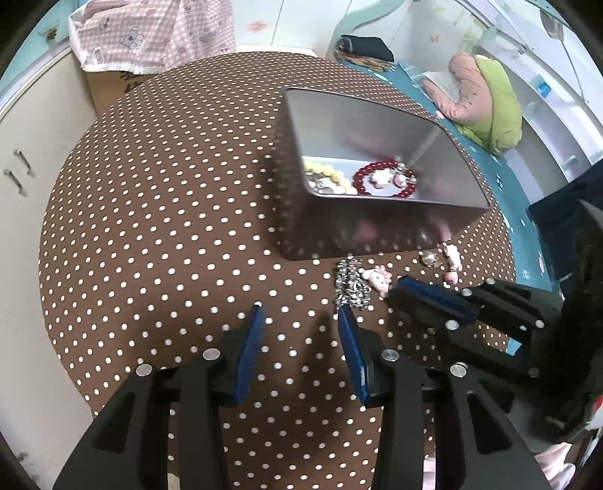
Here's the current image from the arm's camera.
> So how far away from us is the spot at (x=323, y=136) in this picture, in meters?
~0.173 meters
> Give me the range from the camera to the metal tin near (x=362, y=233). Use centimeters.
~13.2 centimeters
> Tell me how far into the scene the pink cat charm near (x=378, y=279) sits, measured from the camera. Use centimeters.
~15.6 centimeters
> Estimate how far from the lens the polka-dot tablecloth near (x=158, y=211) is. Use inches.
~5.7 inches
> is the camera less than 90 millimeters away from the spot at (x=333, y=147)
no
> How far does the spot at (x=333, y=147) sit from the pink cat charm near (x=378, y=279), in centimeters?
~11.7 centimeters
